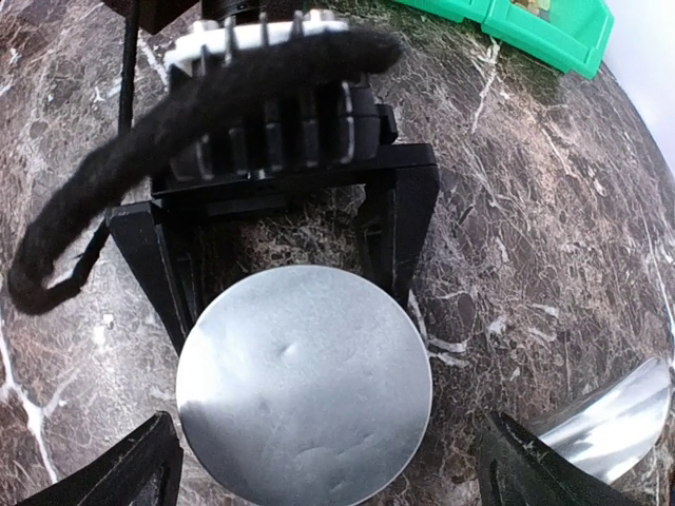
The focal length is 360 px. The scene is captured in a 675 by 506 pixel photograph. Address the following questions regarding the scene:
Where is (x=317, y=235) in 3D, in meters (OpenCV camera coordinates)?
(-0.005, -0.010, 0.191)

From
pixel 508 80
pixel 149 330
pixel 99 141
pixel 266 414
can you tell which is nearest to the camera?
pixel 266 414

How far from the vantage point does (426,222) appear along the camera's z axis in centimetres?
13.4

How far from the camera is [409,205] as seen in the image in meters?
0.131

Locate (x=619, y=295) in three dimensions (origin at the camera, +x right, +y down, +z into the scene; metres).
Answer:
(0.220, 0.031, 0.210)

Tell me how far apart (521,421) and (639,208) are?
0.229m

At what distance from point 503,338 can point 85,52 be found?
0.361 meters

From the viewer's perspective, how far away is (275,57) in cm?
4.7

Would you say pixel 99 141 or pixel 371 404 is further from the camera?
pixel 99 141

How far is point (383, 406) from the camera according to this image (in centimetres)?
10.4

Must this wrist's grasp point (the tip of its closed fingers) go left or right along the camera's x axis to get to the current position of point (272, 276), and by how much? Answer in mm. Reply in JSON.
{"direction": "left", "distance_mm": 17}

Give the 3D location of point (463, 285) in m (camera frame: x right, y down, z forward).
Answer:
(0.077, 0.018, 0.194)

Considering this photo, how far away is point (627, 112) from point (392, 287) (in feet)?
1.245

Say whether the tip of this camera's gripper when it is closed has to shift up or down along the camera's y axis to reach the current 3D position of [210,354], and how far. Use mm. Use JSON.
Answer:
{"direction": "up", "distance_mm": 21}

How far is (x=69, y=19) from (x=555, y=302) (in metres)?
0.455

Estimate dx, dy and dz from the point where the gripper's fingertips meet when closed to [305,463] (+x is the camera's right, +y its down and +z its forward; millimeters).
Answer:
(-7, 11, 3)

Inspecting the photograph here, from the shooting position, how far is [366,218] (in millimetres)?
165

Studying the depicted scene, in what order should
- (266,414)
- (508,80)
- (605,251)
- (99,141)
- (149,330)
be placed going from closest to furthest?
(266,414)
(149,330)
(99,141)
(605,251)
(508,80)

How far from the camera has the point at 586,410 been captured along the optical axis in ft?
0.424

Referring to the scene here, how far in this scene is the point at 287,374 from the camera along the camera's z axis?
10.4 centimetres

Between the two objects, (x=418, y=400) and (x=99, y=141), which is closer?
(x=418, y=400)

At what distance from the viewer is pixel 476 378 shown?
179mm

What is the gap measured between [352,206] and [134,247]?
0.120 m

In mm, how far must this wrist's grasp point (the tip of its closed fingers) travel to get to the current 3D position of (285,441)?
14

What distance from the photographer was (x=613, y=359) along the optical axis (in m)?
0.194

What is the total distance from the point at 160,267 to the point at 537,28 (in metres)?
0.328

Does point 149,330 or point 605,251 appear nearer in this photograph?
point 149,330
